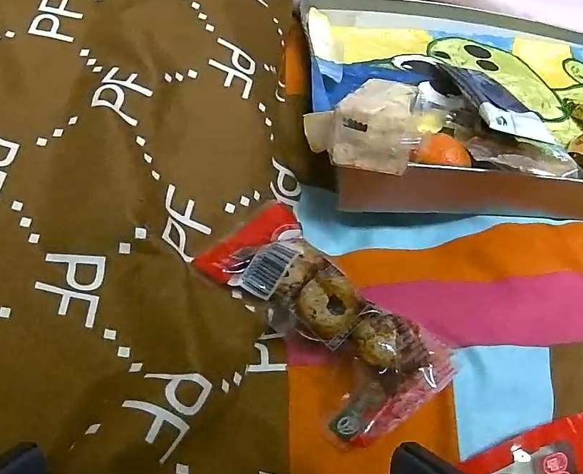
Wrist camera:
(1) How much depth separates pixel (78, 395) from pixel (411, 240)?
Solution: About 13 cm
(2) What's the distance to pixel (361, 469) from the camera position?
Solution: About 20 cm
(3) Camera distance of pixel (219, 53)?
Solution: About 28 cm
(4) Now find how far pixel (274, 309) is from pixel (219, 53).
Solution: About 15 cm
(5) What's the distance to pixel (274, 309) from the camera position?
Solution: About 23 cm
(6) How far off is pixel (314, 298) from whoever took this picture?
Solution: About 22 cm
